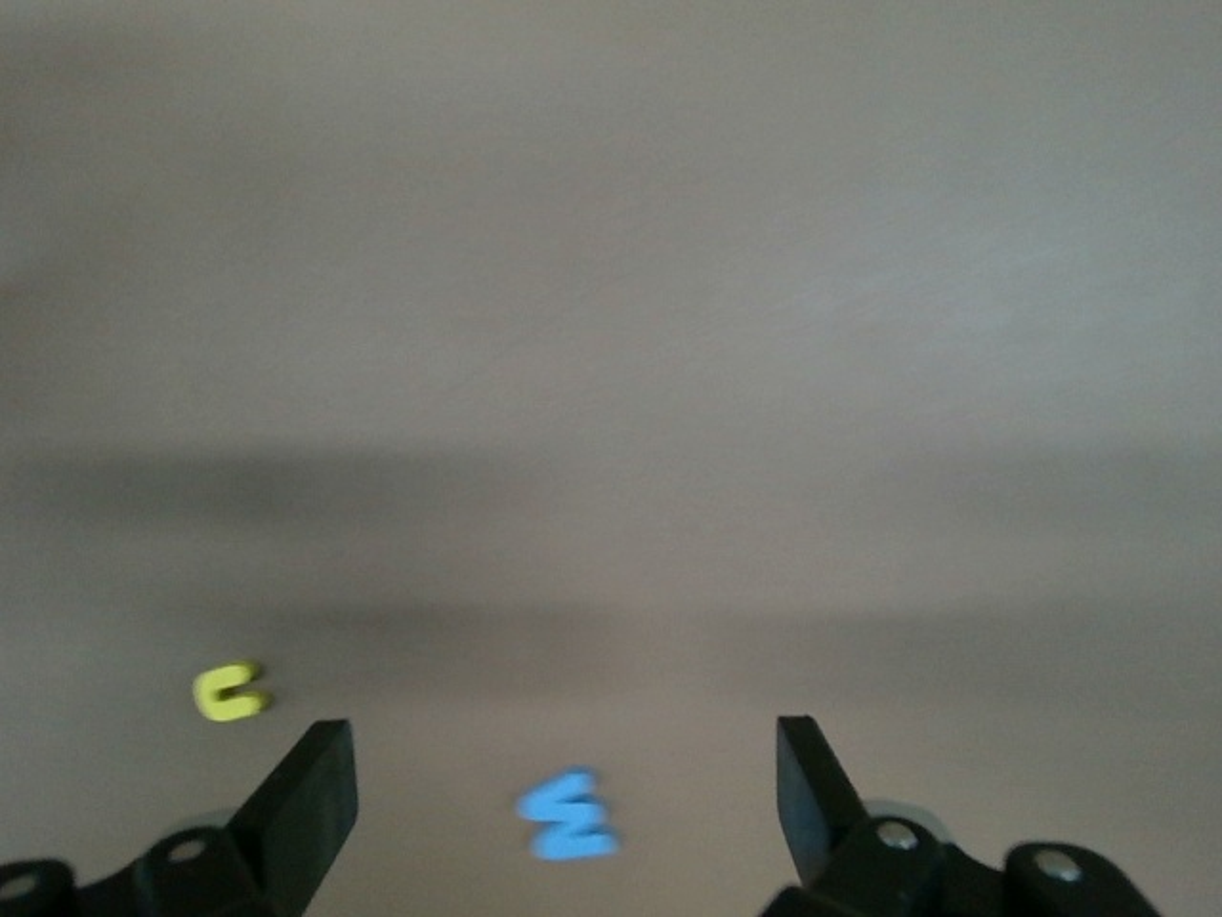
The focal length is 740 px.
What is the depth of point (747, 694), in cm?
31.9
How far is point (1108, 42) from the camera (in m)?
0.291
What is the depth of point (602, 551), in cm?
31.6
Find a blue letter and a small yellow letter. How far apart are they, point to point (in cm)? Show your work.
Blue letter: at (569, 816), depth ~ 31.9 cm
Small yellow letter: at (230, 694), depth ~ 32.6 cm
Difference across the image ~ 16.0 cm
Depth difference = 32.6 - 31.9 = 0.7 cm
Distance = sqrt(difference across the image**2 + depth difference**2) = sqrt(16.0**2 + 0.7**2) = 16.0 cm
